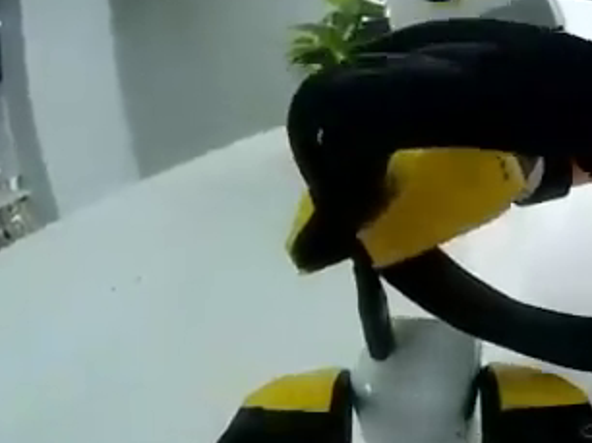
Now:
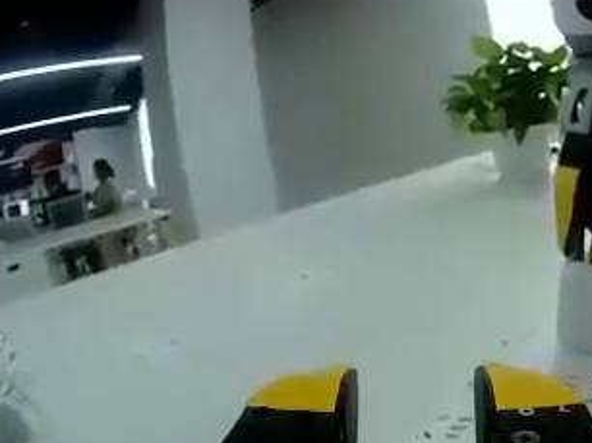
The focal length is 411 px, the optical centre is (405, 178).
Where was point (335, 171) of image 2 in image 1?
[194, 131]
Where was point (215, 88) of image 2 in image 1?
[70, 51]
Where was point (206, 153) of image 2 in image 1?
[61, 124]
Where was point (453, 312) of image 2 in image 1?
[261, 361]
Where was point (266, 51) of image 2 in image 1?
[125, 7]
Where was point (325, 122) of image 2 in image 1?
[183, 80]
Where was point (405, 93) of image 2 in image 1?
[263, 46]
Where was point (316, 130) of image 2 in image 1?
[174, 89]
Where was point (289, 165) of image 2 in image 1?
[148, 128]
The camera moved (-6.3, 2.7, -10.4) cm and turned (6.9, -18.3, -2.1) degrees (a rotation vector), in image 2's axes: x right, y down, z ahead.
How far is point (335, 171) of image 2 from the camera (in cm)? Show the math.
Same point in image 1: (194, 131)
Lens distortion: too large to triangulate
Depth ≈ 328.0 cm
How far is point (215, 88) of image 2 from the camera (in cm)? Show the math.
Same point in image 1: (70, 51)
Lens distortion: too large to triangulate
Depth ≈ 248.5 cm
